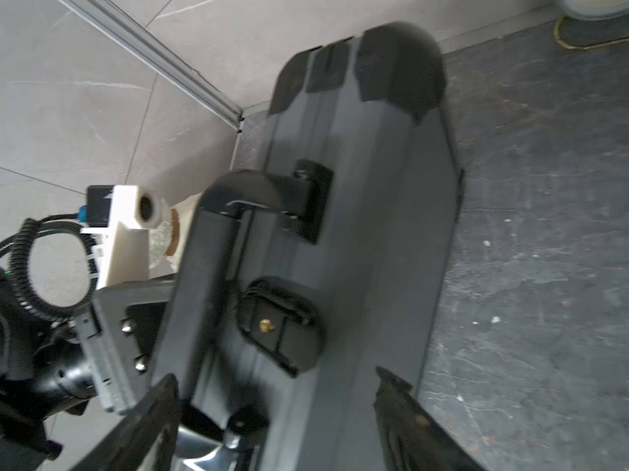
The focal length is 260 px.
- Depth of pixel (277, 434) from the viewer? Tell me briefly.
- That's 12.1 cm.
- Work out which of pixel (547, 340) and pixel (158, 305) is closer to the camera. Tell me briefly.
- Pixel (158, 305) is in front.
- what is distance of pixel (266, 426) to the camera
Tell me briefly.
- I'd estimate 12.2 cm.
- Pixel (266, 426) to pixel (547, 340), how far? Tell me briefly.
- Straight line: 25.5 cm.
- When you look at this photo, can you tell me which of the two, pixel (275, 166) or pixel (571, 62), is positioned farther away from the camera that took it? Tell me briefly.
- Looks like pixel (571, 62).
- Is the separation between pixel (294, 131) and the camera under 10 cm? (Y/N)
- N
- What's the 3D distance pixel (275, 166) to pixel (158, 305)? Tell me briefly.
- Around 10.3 cm, point to point.
